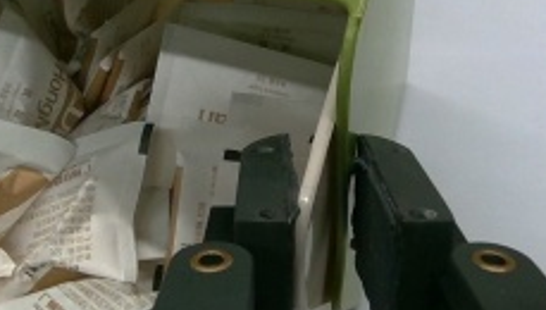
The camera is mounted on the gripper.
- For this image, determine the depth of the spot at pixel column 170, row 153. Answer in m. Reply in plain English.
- 0.141 m.
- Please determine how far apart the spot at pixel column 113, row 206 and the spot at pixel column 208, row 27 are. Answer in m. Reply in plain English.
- 0.064 m
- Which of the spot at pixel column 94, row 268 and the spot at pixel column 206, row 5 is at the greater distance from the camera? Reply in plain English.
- It's the spot at pixel column 206, row 5.
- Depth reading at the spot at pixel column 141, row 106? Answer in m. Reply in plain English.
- 0.161 m from the camera.
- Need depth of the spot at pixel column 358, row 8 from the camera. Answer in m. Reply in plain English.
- Close to 0.071 m.
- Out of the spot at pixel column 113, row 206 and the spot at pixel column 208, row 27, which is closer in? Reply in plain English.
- The spot at pixel column 113, row 206 is nearer the lens.
